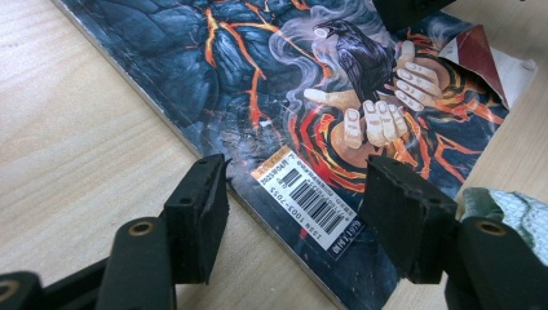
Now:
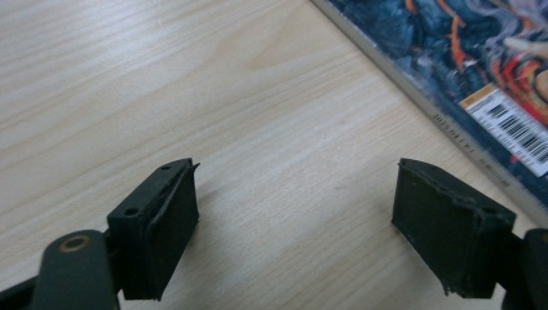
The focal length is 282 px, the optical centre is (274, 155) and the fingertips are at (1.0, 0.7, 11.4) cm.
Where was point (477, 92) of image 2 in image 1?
[270, 158]
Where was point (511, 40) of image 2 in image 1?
[310, 92]
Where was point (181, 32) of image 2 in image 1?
out of view
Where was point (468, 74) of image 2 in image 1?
[263, 137]
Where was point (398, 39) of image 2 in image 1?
[190, 101]
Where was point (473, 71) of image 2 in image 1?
[268, 133]
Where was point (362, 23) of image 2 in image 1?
[150, 84]
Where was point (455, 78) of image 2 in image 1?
[249, 143]
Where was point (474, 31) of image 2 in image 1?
[275, 84]
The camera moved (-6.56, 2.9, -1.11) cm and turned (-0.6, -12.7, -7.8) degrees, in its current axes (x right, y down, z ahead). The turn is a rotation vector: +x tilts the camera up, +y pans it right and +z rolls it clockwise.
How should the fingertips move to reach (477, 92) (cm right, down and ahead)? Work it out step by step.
Match in image 1: (270, 158)
Lens distortion: small
With the camera's turn undone = (270, 158) rotated by (0.6, 12.7, 7.8) degrees = (333, 159)
Shift in x = 333 - 477 = -144 px
Pixels from centre = 333 - 274 = 59 px
Depth = (focal length * move right - pixels from centre * move ahead) / shift = (282 * (-6.56) - 59 * (-1.11)) / (-144) = (-1849.92 - (-65.49)) / (-144) = -1784.43 / (-144) = 12.4 cm
Right of the camera = (x - centre x) * depth / focal length = (477 - 274) * 12.4 / 282 = 8.9 cm
Down from the camera = (y - centre y) * depth / focal length = (92 - 155) * 12.4 / 282 = -2.8 cm
From the fingertips = (right, down, depth) - fingertips = (8.9, -2.8, 12.4) - (1.0, 0.7, 11.4) = (7.9, -3.5, 1.0) cm
Would the fingertips close on that exact spot? no
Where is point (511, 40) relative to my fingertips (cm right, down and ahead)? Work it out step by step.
Match in image 1: (310, 92)
Lens distortion: small
With the camera's turn undone = (310, 92) rotated by (0.6, 12.7, 7.8) degrees = (386, 95)
Shift in x = 386 - 511 = -125 px
Pixels from centre = 386 - 274 = 112 px
Depth = (focal length * move right - pixels from centre * move ahead) / shift = (282 * (-6.56) - 112 * (-1.11)) / (-125) = (-1849.92 - (-124.32)) / (-125) = -1725.6 / (-125) = 13.8 cm
Right of the camera = (x - centre x) * depth / focal length = (511 - 274) * 13.8 / 282 = 11.6 cm
Down from the camera = (y - centre y) * depth / focal length = (40 - 155) * 13.8 / 282 = -5.6 cm
From the fingertips = (right, down, depth) - fingertips = (11.6, -5.6, 13.8) - (1.0, 0.7, 11.4) = (10.6, -6.3, 2.4) cm
Would the fingertips close on that exact spot? no
